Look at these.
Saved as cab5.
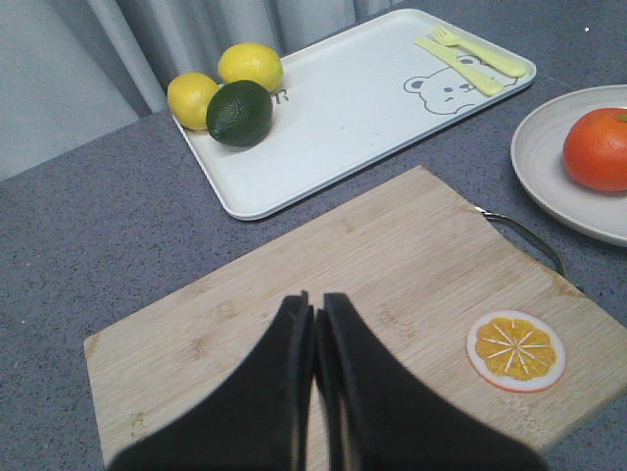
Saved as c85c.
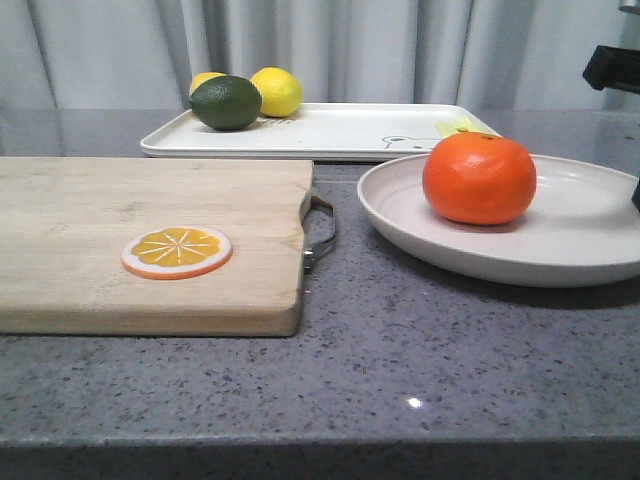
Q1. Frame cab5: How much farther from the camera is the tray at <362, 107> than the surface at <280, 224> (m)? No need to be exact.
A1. 0.11 m

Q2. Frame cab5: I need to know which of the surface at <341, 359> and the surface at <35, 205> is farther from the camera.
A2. The surface at <35, 205>

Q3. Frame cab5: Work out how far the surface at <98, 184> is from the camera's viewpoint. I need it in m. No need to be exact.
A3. 0.56 m

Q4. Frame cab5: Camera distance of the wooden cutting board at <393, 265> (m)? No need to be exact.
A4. 0.38 m

